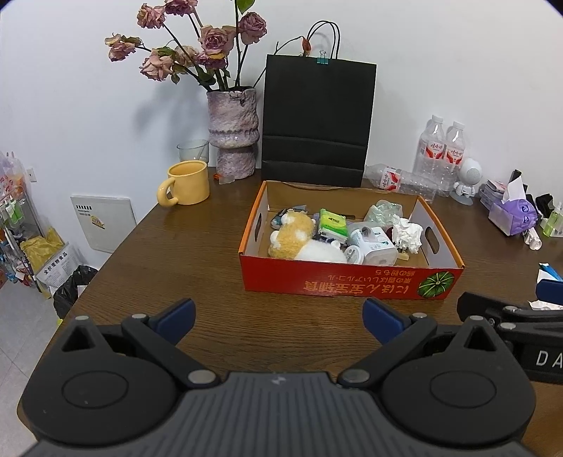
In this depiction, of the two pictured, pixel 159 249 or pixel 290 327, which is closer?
pixel 290 327

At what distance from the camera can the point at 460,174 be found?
2.059 ft

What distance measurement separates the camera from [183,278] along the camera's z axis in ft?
1.316

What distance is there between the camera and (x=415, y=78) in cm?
54.6

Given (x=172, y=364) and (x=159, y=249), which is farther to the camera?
(x=159, y=249)

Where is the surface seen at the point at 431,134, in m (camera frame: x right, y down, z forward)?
(0.415, -0.280, 0.596)

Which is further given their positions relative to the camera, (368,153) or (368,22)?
(368,153)

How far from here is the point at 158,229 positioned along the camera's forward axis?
0.510 meters

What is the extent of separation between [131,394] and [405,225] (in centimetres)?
43.4

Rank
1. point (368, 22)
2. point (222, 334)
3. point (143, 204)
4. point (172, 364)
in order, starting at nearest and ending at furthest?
point (172, 364) → point (222, 334) → point (368, 22) → point (143, 204)

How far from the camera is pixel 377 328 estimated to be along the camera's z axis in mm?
121

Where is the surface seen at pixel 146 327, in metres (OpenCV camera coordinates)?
(-0.049, 0.033, 0.082)

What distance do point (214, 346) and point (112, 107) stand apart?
0.887m

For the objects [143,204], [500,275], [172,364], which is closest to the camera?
[172,364]

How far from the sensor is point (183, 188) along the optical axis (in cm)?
55.8

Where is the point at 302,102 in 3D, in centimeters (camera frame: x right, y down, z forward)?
(5.2, -30.8, 55.1)

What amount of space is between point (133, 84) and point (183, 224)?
57.1 centimetres

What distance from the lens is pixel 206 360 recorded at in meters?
0.290

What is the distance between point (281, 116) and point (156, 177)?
21.15 inches

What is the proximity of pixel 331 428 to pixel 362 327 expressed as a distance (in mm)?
321

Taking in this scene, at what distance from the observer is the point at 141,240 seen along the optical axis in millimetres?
478

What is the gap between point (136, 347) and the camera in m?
0.074

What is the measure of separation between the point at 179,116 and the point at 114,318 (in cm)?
63.9
